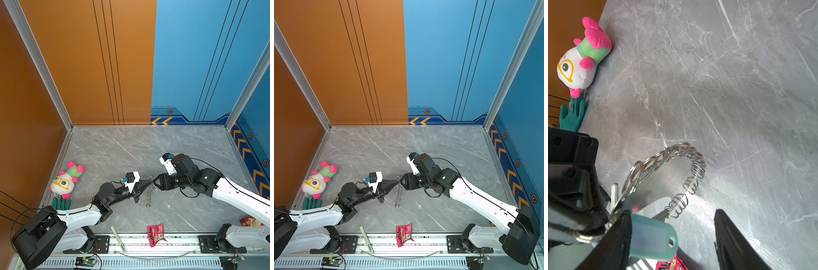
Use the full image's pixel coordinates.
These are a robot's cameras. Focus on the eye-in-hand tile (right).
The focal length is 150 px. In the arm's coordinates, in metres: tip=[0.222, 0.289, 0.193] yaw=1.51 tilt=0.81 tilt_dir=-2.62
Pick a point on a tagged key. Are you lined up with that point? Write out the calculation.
Tagged key: at (651, 237)
Where the gripper would land if lowered straight down: (728, 184)
Offset right in the image: about -0.017 m
Offset up in the image: about -0.013 m
Image right, in the arm's axes = (cos(yaw), sin(yaw)) = (cos(1.51), sin(1.51)) = (0.061, 0.998)
Image up, in the arm's axes = (-sin(yaw), cos(yaw)) = (-0.998, 0.061)
Move = offset right * image right + offset up * image up = -0.017 * (0.061, 0.998) + (-0.013) * (-0.998, 0.061) = (0.012, -0.018) m
New position = tip + move = (0.222, 0.289) + (0.012, -0.018) = (0.234, 0.271) m
Distance to move = sqrt(0.012^2 + (-0.018)^2) = 0.022 m
Lined up (within 0.02 m)? 0.022 >= 0.02, so no
